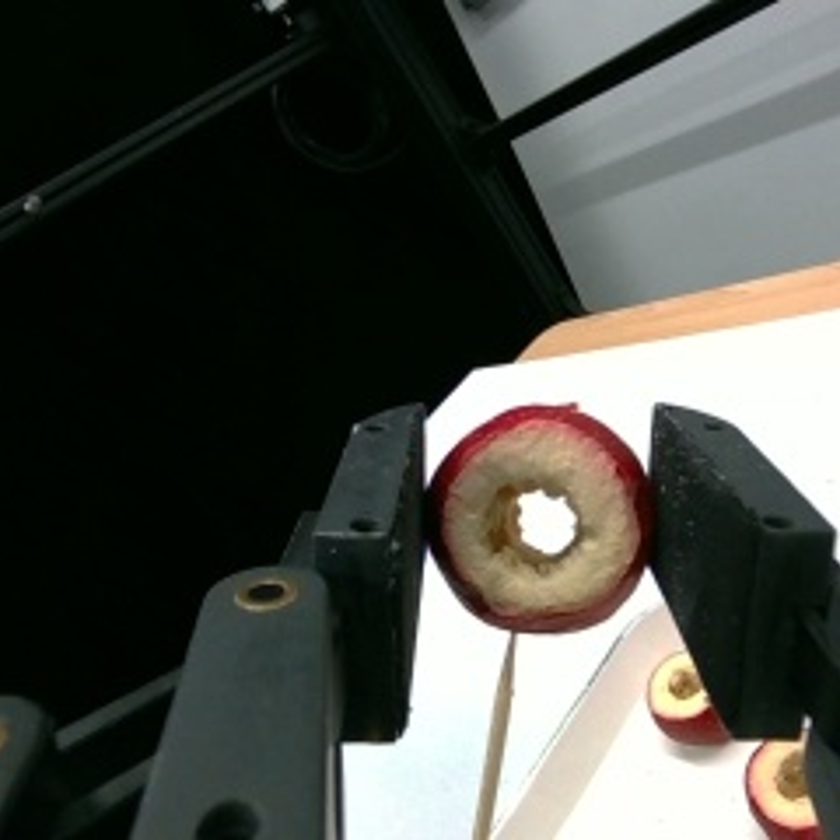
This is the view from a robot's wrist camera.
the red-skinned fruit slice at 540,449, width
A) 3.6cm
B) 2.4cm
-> B
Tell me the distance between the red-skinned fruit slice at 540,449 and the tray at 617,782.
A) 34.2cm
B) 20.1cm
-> B
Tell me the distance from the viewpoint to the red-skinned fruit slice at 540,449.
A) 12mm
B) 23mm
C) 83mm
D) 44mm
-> C
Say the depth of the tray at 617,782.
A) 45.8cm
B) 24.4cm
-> B
